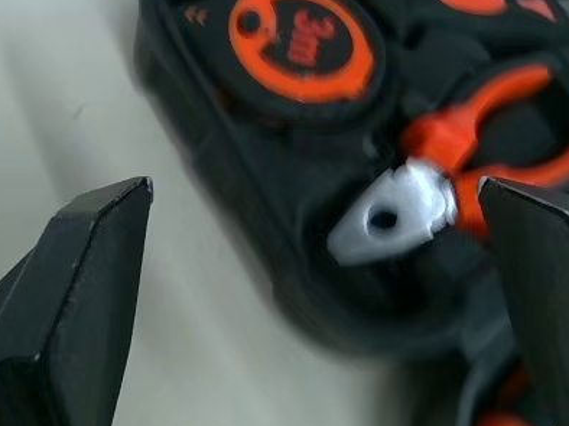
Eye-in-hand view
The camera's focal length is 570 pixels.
From the viewpoint of this photo, the spot at pixel (399, 127) is 18.5 centimeters away.
Of the two, the spot at pixel (55, 387) and the spot at pixel (387, 288), the one nearest the camera is the spot at pixel (55, 387).
In this image, the depth of the spot at pixel (399, 96) is roughly 18.6 centimeters.
The camera is separated from the spot at pixel (379, 100) by 18.2 centimeters.
distance from the spot at pixel (399, 96) to the spot at pixel (303, 392) is roughly 9.7 centimeters
The spot at pixel (303, 392) lies at roughly 15.8 centimeters from the camera.
The actual distance between the spot at pixel (288, 308) and the spot at pixel (399, 127) is close to 6.8 centimeters.
The estimated depth of the spot at pixel (288, 308) from the camera is 16.7 centimeters.
